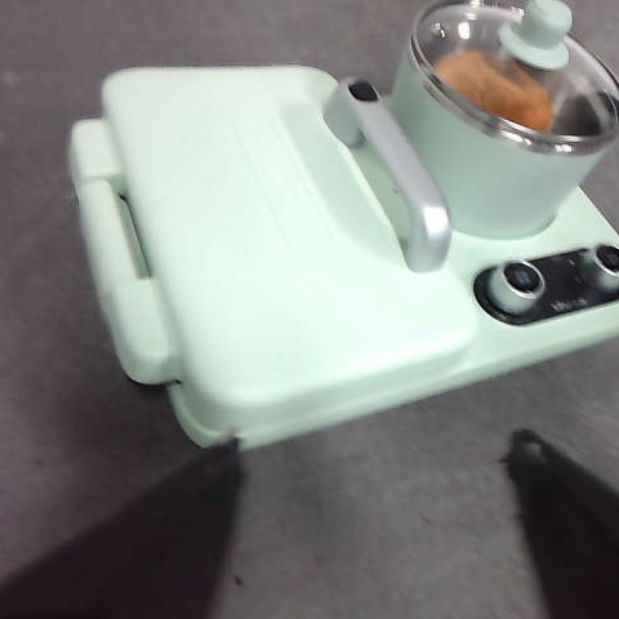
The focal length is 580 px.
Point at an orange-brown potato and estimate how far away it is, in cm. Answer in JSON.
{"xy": [497, 84], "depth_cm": 39.4}
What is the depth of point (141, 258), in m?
0.313
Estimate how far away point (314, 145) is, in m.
0.380
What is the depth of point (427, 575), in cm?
32.7
